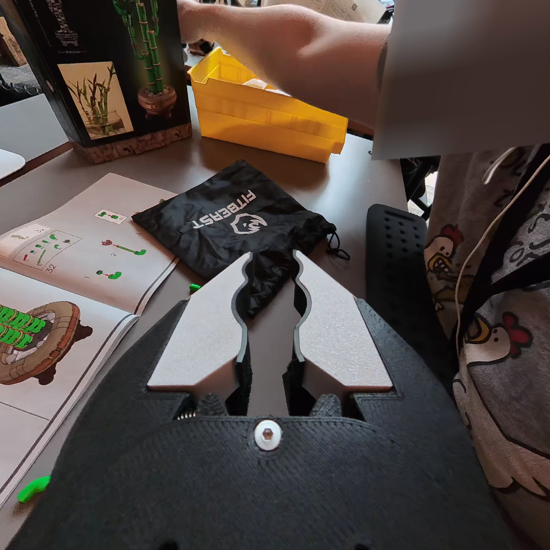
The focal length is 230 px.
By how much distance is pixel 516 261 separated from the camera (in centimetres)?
18.6

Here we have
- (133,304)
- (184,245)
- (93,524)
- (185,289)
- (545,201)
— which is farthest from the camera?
(184,245)

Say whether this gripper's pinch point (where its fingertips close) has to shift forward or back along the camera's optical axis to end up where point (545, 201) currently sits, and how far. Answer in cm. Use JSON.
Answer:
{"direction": "forward", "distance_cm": 2.0}

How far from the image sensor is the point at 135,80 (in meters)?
0.336

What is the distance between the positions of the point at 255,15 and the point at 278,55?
0.222ft

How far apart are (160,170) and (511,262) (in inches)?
18.07

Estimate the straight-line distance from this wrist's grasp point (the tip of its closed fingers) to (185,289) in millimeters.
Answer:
151

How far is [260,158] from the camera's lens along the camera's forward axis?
0.458 meters

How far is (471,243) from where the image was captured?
238mm

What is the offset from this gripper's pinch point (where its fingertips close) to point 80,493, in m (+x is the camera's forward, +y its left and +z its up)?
(-0.110, 0.035, -0.055)

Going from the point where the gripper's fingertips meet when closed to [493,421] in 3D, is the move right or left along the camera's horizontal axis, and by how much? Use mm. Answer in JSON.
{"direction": "right", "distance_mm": 177}

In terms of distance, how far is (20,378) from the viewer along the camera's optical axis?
18.4cm

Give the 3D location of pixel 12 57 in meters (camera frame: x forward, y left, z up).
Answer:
(1.974, 2.246, 1.864)

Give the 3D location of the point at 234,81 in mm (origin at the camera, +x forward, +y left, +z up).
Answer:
(541, 94, 454)

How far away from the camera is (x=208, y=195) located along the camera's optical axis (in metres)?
0.359

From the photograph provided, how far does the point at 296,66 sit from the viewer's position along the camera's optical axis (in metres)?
0.338

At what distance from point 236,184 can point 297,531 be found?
391 millimetres

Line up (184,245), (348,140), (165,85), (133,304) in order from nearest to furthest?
(133,304), (184,245), (165,85), (348,140)

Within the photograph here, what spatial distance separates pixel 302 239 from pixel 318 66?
0.245 m

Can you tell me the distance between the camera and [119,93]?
0.331m

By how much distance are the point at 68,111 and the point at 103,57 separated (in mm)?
83

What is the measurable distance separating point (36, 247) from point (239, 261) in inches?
10.65

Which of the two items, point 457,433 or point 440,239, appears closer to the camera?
point 457,433

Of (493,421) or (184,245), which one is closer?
(493,421)

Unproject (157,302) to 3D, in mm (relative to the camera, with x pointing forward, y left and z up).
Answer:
(246, 125, -29)

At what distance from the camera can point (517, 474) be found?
0.570 feet
